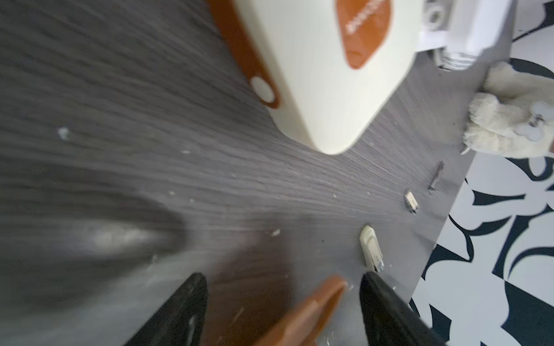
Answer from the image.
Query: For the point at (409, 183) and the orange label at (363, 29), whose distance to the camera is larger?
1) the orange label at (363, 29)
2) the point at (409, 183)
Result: 2
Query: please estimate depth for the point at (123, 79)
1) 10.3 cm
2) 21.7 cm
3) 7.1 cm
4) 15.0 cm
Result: 3
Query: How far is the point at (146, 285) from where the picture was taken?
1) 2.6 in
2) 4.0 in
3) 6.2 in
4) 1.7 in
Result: 2
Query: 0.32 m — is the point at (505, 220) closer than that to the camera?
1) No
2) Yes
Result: 1
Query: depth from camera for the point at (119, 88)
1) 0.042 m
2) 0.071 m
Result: 2
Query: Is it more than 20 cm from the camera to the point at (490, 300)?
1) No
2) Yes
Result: 2
